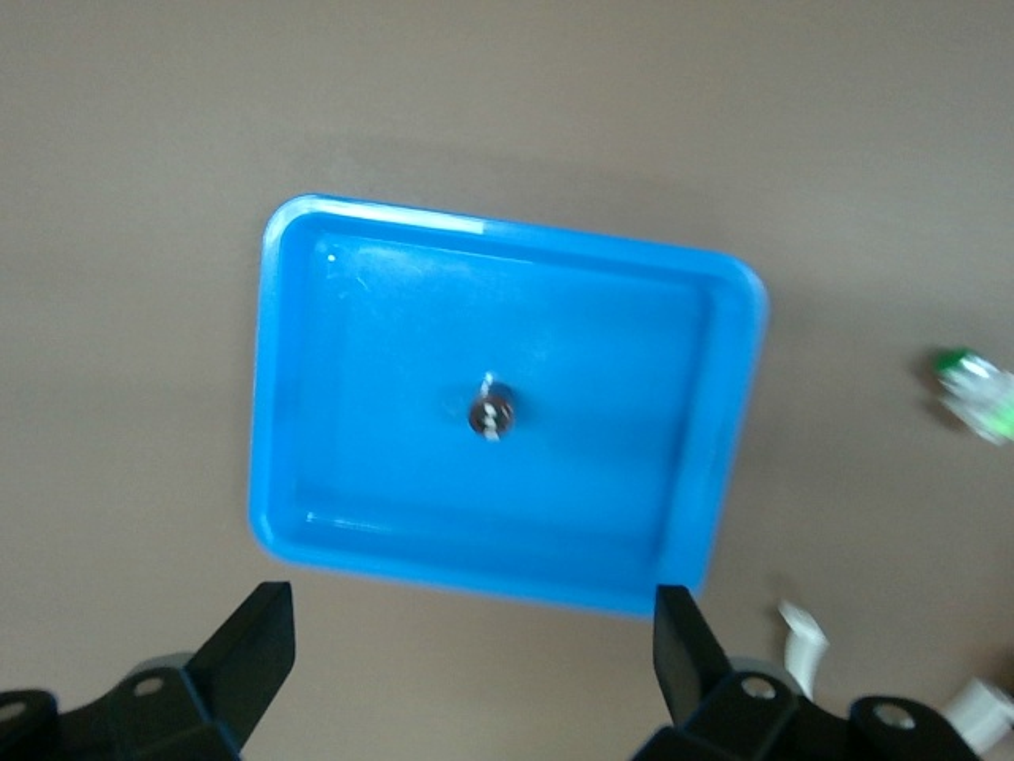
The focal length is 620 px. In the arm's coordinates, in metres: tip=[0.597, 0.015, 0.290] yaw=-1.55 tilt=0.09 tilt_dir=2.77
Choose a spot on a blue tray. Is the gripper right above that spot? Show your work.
Blue tray: pixel (621, 341)
Spot straight below the gripper: (510, 414)
Gap right in the picture: about 0.078 m
Gap up in the picture: about 0.044 m
Picture right, in the arm's axes = (cos(yaw), sin(yaw)) = (cos(-1.55), sin(-1.55)) = (0.021, -1.000)
Picture up, in the arm's axes = (-sin(yaw), cos(yaw)) = (1.000, 0.021)
Move = gap right * picture right + gap up * picture up = 0.078 * (0.021, -1.000) + 0.044 * (1.000, 0.021) = (0.046, -0.077) m
New position = tip + move = (0.597, 0.015) + (0.046, -0.077) = (0.643, -0.062) m
Length of the move = sqrt(0.046^2 + (-0.077)^2) = 0.090 m
Lined up (within 0.02 m)? 0.090 >= 0.02, so no
